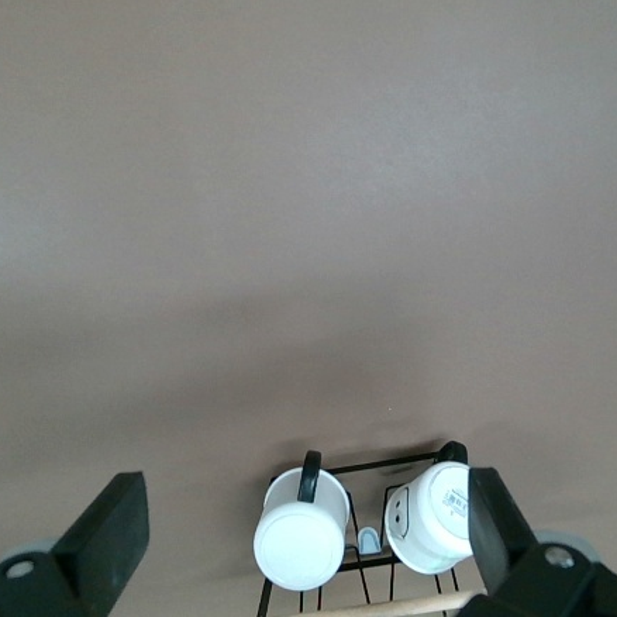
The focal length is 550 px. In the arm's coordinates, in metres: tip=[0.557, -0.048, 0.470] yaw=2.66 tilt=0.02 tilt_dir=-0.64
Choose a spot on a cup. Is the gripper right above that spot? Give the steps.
Cup: pixel (299, 540)
Going straight down, the gripper lands at: (339, 287)
Error right in the image: about -0.039 m
Error up in the image: about -0.227 m
Image right, in the arm's axes = (cos(yaw), sin(yaw)) = (cos(2.66), sin(2.66)) = (-0.886, 0.463)
Image up, in the arm's axes = (-sin(yaw), cos(yaw)) = (-0.463, -0.886)
Move = error right * image right + error up * image up = -0.039 * (-0.886, 0.463) + (-0.227) * (-0.463, -0.886) = (0.140, 0.183) m
Goal = tip + move = (0.557, -0.048) + (0.140, 0.183) = (0.697, 0.135) m
Distance to move = sqrt(0.140^2 + 0.183^2) = 0.230 m
Lined up (within 0.02 m)? 0.230 >= 0.02, so no
